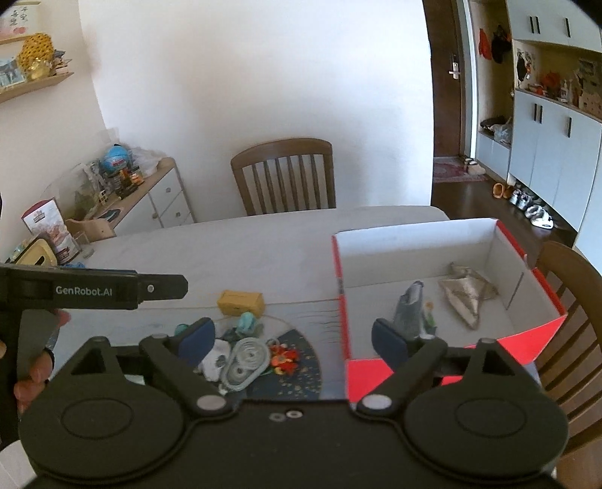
How far away from the viewer does the crumpled silver wrapper near (x=467, y=293) sit? A rough figure will do. Don't use digits. three hundred fifty-seven millimetres
Estimate the real-world distance between the grey-blue packet near (x=408, y=309) and the yellow box near (x=241, y=301). A rough figure will do. Don't use digits. two hundred fifty-five millimetres
Please tell me the depth of the yellow box near (x=241, y=301) as seen from the camera. A rough figure will do. Don't use digits. four hundred forty millimetres
The grey-blue packet near (x=408, y=309) is how far from the camera? A rough figure will do. Don't use digits. three hundred thirty millimetres
